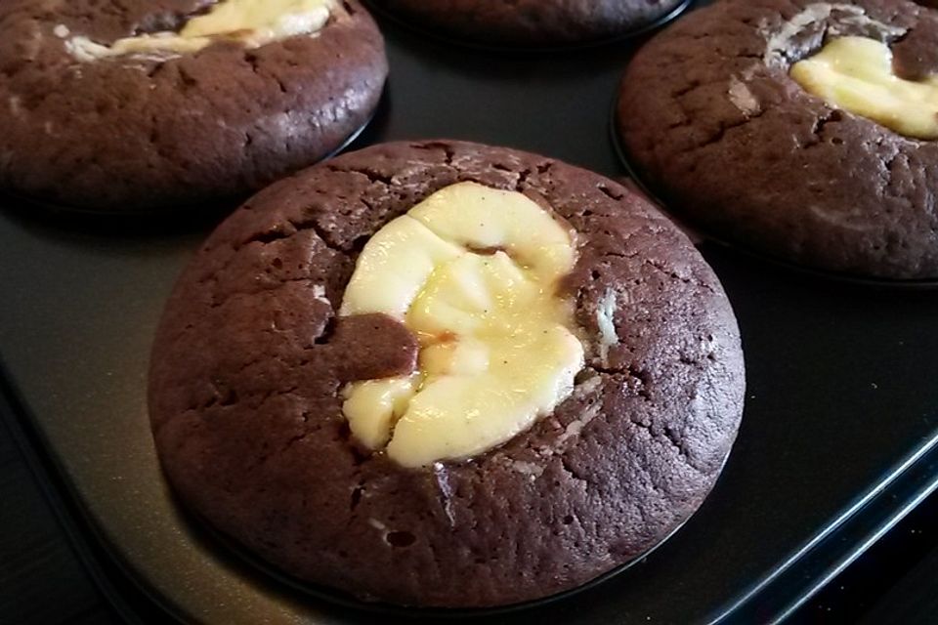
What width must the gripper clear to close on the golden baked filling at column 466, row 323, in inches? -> It's about 1.3 in across.
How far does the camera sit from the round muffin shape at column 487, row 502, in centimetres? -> Depth: 19.4 cm.
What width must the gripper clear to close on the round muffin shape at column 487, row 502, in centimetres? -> Just about 7.9 cm.
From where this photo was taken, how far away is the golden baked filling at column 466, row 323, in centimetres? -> Roughly 20.7 cm from the viewpoint.
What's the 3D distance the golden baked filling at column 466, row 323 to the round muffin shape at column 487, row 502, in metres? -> They're about 0.026 m apart.
